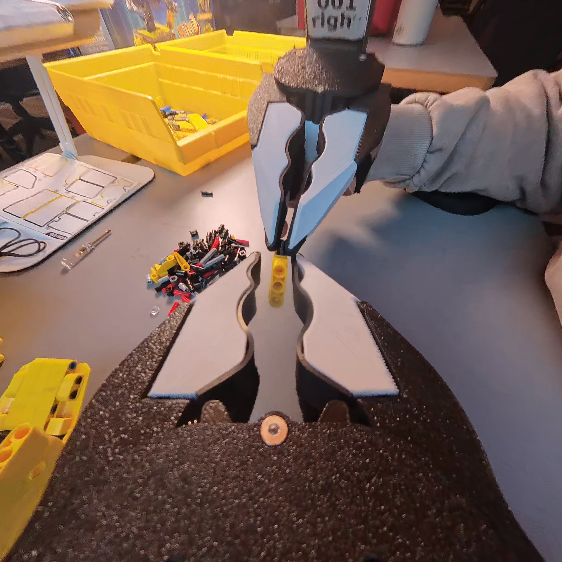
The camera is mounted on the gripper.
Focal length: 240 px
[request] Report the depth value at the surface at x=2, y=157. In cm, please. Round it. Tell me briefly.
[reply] Somewhere near 178 cm.
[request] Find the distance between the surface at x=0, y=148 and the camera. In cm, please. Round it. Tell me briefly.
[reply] It's about 186 cm away.
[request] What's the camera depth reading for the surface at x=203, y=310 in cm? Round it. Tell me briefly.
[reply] It's roughly 9 cm from the lens.
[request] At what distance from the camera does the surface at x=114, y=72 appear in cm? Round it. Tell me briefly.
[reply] Approximately 44 cm.
